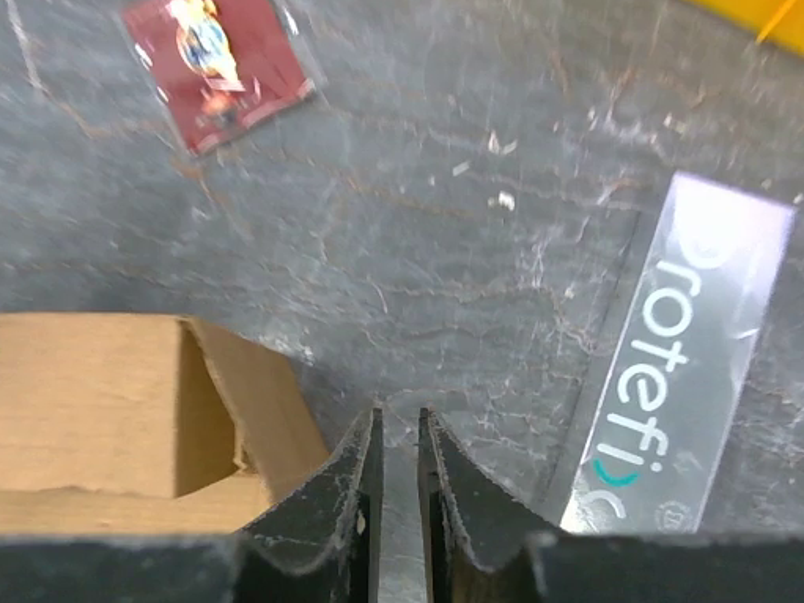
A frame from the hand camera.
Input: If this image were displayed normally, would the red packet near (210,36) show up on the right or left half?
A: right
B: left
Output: B
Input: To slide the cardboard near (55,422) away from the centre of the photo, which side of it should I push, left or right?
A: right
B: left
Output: A
